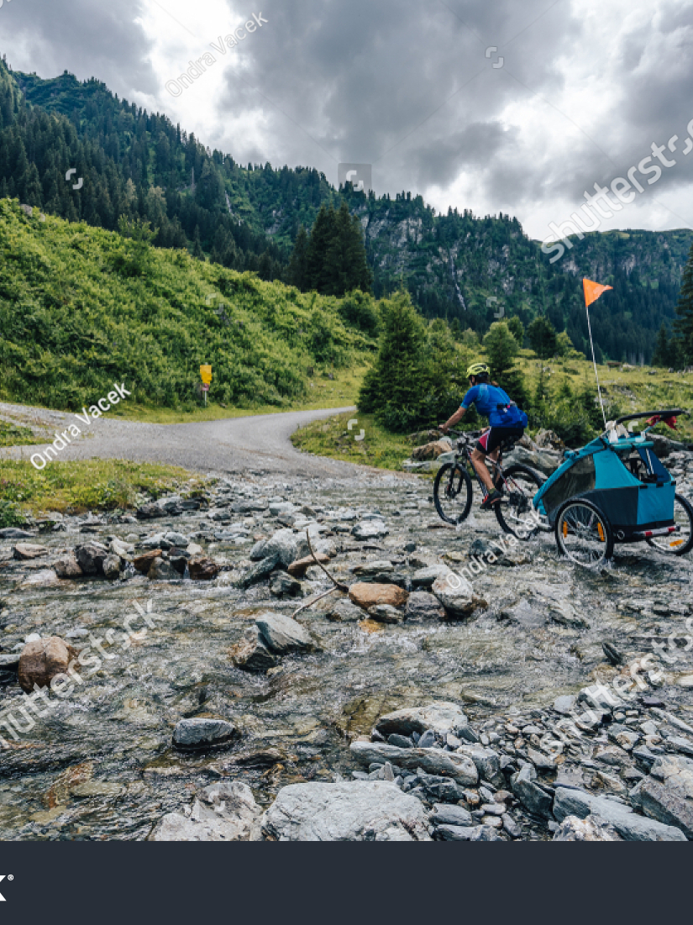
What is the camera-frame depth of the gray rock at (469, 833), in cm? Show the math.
Edges: (433, 836), (502, 836)
True size parallel to the image plane ≈ 29.1 cm
Size in the image = 502 - 433 = 69 px
Focal length ≈ 520 px
Distance = focal length · true size / size in the image = 520 · 29.1 / 69 = 219.3 cm
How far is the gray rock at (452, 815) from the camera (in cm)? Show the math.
Edges: (430, 815), (472, 818)
True size parallel to the image plane ≈ 18.8 cm
Size in the image = √((472 - 430)² + (818 - 815)²) = 42 px
Distance = focal length · true size / size in the image = 520 · 18.8 / 42 = 232.8 cm
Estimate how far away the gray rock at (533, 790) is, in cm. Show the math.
Edges: (518, 771), (550, 817)
True size parallel to the image plane ≈ 26.1 cm
Size in the image = √((550 - 518)² + (817 - 771)²) = 56 px
Distance = focal length · true size / size in the image = 520 · 26.1 / 56 = 242.4 cm
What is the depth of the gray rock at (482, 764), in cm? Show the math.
Edges: (467, 745), (499, 786)
True size parallel to the image plane ≈ 26.9 cm
Size in the image = √((499 - 467)² + (786 - 745)²) = 52 px
Distance = focal length · true size / size in the image = 520 · 26.9 / 52 = 269.0 cm
